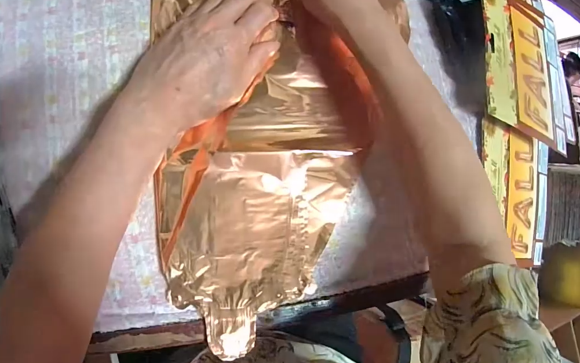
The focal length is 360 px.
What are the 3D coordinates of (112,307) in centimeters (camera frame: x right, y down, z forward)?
(-14.7, 10.2, 25.7)

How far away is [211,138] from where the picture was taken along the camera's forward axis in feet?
0.954

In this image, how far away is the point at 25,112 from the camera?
245 millimetres

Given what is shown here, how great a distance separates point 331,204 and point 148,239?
6.57 inches

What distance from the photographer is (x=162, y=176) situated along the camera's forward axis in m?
0.287

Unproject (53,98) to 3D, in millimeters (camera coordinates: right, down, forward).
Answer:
(-200, -83, 258)

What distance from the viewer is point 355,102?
14.16 inches

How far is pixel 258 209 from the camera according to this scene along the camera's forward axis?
310mm

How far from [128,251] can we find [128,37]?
0.192 meters

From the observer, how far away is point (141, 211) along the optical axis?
0.909 ft

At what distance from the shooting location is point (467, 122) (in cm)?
39.2

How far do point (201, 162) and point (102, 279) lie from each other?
0.123 meters

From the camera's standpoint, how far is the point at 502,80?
0.361 m

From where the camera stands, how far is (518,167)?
408 mm

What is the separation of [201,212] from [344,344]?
0.324 metres

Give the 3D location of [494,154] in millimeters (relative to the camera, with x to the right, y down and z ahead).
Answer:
(256, -44, 394)
